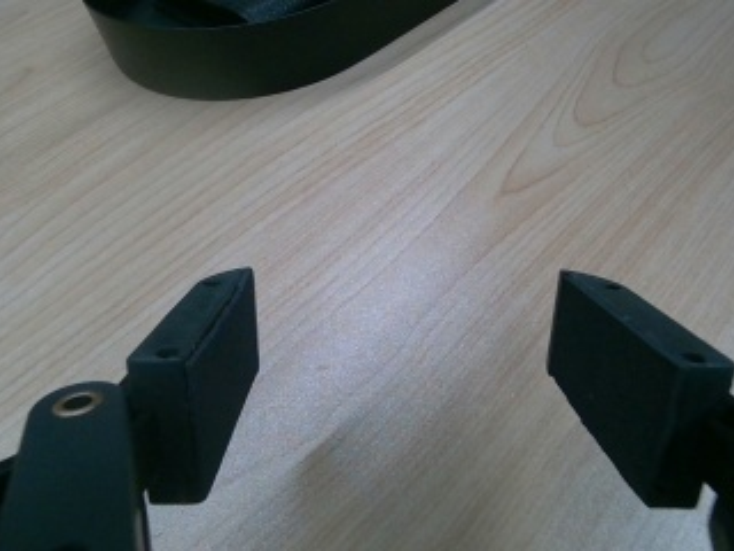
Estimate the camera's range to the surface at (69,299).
0.153 m
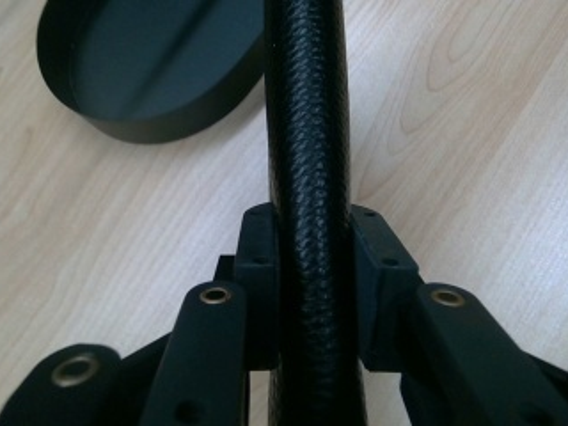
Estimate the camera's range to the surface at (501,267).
0.191 m
